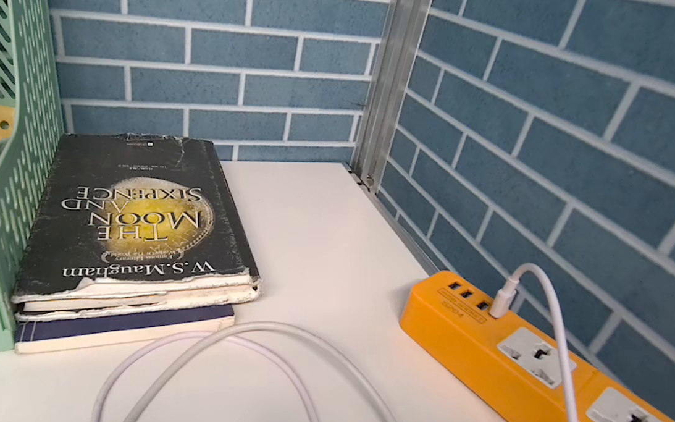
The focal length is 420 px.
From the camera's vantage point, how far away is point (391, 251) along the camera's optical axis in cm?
40.9

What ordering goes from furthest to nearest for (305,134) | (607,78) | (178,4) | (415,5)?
(305,134) → (415,5) → (178,4) → (607,78)

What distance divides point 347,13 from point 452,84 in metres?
0.141

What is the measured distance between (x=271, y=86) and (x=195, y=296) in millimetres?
300

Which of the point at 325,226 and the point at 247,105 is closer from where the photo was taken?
the point at 325,226

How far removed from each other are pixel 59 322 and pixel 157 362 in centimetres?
6.6

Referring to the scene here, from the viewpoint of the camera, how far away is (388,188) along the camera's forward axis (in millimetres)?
557

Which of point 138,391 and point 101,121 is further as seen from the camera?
point 101,121

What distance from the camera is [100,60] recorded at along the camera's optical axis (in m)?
0.400

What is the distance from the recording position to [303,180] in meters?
0.485

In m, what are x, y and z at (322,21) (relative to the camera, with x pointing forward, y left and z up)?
(0.483, 0.022, 0.201)

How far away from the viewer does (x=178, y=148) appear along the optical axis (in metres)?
0.411

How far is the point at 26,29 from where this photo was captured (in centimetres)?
27.0

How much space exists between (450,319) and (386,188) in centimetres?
28.3

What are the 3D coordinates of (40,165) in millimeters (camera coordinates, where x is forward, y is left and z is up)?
(292, 237, 34)

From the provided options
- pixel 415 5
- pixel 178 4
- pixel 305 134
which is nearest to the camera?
pixel 178 4

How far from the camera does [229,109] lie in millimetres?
490

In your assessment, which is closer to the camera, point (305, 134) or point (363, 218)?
point (363, 218)

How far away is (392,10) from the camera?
1.649 ft

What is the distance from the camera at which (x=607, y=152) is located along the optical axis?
334 mm

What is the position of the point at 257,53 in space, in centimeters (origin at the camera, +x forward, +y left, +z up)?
(47.1, 9.5, 16.8)

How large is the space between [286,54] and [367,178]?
186mm

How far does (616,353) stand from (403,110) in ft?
0.998
